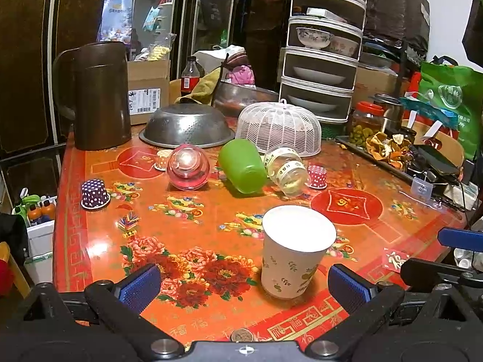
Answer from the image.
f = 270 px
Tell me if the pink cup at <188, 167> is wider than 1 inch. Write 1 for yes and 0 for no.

1

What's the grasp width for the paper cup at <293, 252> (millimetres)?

Just about 59 millimetres.

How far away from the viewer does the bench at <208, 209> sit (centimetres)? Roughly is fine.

40 centimetres or so.

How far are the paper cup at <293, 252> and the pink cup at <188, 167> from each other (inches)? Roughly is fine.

Approximately 11 inches.

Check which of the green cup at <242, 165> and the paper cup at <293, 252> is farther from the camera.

Farther: the green cup

